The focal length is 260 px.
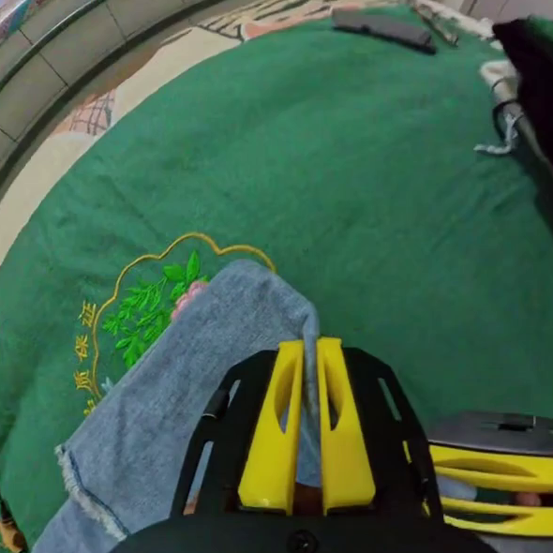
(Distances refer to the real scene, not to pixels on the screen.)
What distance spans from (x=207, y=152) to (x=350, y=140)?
0.198 m

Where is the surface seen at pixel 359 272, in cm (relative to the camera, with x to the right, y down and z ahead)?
(8.9, -0.7, 27.9)

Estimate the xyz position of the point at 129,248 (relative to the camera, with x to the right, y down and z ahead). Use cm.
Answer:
(-20.5, -4.7, 35.0)

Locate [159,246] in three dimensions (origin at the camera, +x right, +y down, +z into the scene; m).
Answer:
(-0.153, -0.044, 0.339)

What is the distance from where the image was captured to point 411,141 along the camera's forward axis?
32.4cm

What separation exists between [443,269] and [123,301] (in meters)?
0.403

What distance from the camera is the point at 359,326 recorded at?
0.860 feet

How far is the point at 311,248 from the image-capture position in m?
0.296

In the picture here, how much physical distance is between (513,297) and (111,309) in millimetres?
518

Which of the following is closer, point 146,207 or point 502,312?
point 502,312

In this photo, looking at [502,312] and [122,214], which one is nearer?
[502,312]

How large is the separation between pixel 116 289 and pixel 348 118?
39.8 centimetres

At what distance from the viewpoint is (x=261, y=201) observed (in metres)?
0.329

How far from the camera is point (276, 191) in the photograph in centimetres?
33.0

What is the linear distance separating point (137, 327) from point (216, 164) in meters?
0.239

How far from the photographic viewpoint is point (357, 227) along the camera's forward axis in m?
0.296

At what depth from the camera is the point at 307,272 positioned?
28.8 centimetres

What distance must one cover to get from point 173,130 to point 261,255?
0.278m

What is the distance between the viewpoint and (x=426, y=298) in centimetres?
25.8

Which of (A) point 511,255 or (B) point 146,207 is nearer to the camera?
(A) point 511,255

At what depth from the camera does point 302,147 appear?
0.347 meters
